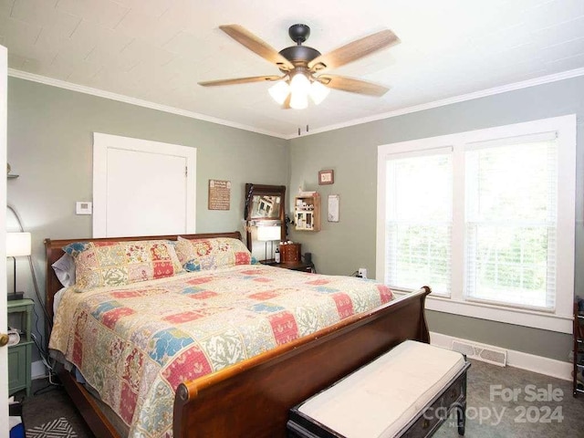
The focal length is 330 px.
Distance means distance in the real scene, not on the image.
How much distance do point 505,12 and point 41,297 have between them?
399 centimetres

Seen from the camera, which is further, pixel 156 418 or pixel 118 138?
pixel 118 138

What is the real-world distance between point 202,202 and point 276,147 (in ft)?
4.91

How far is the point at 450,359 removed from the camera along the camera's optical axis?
2037 mm

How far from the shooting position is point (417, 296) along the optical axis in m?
2.61

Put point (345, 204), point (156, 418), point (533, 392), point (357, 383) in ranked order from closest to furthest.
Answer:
point (156, 418) → point (357, 383) → point (533, 392) → point (345, 204)

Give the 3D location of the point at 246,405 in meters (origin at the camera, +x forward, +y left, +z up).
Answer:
(1.37, 0.19, -0.77)

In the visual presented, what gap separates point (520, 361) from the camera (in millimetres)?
2982

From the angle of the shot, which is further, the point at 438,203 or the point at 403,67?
the point at 438,203

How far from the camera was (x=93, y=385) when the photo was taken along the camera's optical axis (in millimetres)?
1862

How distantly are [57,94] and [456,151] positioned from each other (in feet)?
12.5

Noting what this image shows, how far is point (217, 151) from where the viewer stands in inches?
162

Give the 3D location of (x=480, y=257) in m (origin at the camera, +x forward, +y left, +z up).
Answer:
(3.25, -1.85, -0.38)

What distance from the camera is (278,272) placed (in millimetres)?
3227

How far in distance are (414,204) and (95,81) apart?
3.39 m

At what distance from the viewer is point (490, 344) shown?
124 inches

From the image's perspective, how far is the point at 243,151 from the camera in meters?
4.41

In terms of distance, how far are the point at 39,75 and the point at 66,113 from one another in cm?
34

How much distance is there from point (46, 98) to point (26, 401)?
2456 millimetres

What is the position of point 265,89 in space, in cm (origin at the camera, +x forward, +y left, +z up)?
(316, 25, 123)

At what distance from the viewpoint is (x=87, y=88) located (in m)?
3.06

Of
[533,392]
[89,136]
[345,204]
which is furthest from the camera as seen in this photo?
[345,204]

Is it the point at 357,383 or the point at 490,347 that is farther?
the point at 490,347
